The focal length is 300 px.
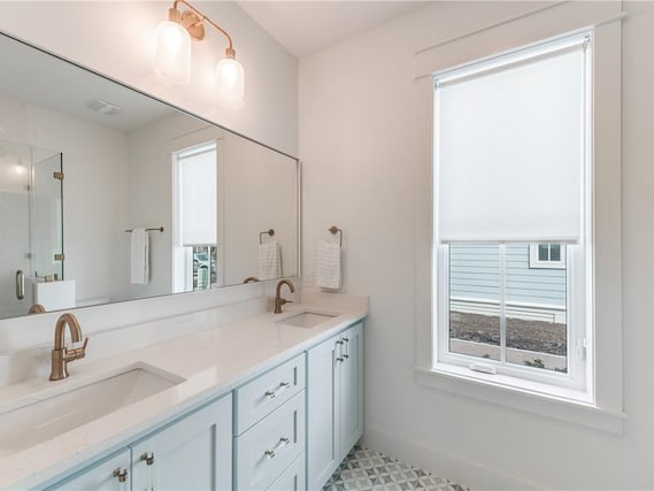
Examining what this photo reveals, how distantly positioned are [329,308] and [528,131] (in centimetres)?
149

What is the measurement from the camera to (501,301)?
1.66 metres

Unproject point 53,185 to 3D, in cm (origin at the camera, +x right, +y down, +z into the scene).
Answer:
(-96, -21, 100)

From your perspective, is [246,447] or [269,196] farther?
[269,196]

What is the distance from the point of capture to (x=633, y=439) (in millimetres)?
1330

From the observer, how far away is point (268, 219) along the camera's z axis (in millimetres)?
1948

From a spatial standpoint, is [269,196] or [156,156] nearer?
[156,156]

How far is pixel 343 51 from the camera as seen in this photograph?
2.03 m

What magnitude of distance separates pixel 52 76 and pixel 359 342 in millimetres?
1878

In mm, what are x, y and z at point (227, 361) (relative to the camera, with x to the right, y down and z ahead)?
(-372, 429, 1095)

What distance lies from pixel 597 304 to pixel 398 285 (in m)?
0.89

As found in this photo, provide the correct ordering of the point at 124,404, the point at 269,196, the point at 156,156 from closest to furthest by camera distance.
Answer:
the point at 124,404
the point at 156,156
the point at 269,196

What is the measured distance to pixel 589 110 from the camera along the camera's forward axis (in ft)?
4.64

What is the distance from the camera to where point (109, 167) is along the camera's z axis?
1.17 metres

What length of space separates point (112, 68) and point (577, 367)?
242 cm

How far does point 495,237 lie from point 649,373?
0.78 meters

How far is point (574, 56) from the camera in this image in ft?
4.80

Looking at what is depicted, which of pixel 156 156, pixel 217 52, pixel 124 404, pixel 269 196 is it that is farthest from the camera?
pixel 269 196

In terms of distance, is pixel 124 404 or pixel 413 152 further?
pixel 413 152

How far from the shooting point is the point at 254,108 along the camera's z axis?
1837 millimetres

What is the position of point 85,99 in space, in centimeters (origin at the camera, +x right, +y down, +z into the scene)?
(-90, -55, 108)

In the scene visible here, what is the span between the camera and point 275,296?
204 cm

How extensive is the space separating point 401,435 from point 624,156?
179cm
